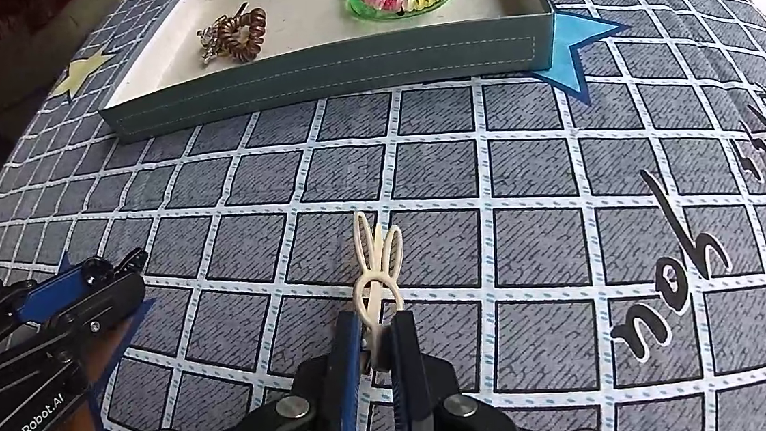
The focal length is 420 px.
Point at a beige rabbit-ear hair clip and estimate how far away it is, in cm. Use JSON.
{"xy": [376, 266], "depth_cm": 15.1}
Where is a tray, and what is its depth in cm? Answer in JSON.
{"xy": [328, 78], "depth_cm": 21.9}
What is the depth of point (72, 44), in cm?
91.2
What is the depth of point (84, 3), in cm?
90.7
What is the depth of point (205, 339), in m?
0.169
